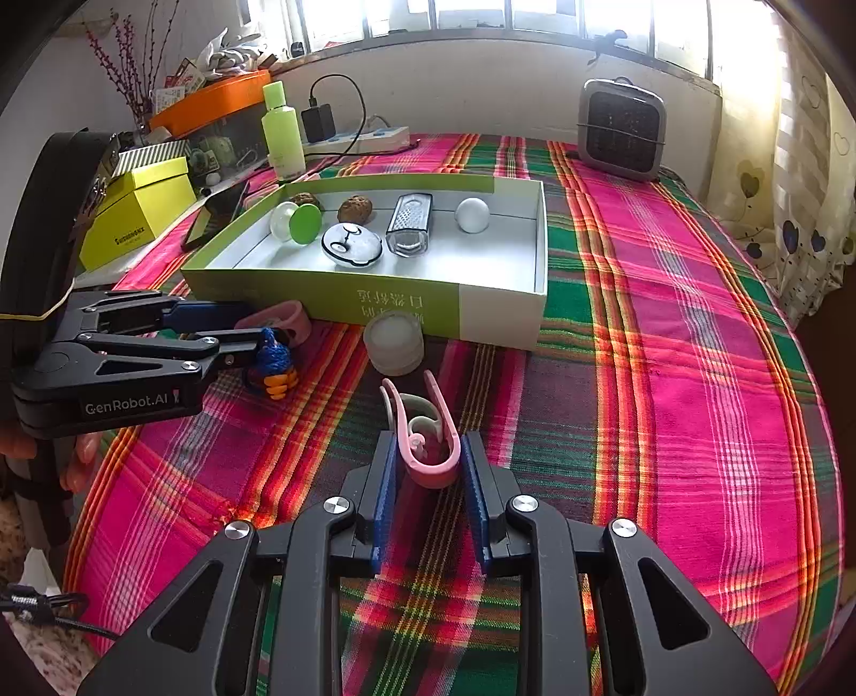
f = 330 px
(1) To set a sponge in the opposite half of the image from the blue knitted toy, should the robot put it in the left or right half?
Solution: right
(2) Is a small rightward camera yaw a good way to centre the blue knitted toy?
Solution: no
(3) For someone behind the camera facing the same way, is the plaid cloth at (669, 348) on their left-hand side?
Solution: no
